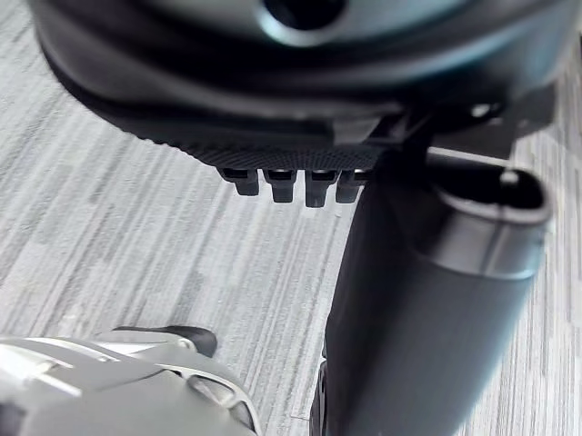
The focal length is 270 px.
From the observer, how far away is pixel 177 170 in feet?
1.97

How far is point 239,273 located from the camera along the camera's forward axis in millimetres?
603

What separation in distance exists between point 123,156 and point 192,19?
0.66m

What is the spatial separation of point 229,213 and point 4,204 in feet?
1.34

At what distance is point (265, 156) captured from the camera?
69 mm

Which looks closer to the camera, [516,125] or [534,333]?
[516,125]

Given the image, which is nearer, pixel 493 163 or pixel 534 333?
pixel 493 163

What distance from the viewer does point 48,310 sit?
48.5cm

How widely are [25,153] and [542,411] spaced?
1594mm

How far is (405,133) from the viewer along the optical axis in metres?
0.05

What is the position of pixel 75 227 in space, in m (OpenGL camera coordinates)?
(-0.438, 0.008, -0.521)

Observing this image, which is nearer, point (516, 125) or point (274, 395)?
point (516, 125)

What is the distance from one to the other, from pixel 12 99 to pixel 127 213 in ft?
1.05

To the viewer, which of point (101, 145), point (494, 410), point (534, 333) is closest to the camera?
point (101, 145)

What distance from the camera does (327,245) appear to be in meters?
0.70

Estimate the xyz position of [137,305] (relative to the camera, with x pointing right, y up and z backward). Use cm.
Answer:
(-32.2, -14.4, -52.9)

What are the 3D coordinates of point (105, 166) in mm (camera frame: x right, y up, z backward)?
(-405, 135, -557)

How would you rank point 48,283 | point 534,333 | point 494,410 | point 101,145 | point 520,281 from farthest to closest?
point 534,333 > point 494,410 > point 101,145 > point 48,283 > point 520,281

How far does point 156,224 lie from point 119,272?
114 millimetres

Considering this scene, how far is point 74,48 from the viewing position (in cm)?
4.3

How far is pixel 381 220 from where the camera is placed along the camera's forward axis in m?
0.05

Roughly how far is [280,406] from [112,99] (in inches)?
26.27

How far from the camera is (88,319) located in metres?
0.50
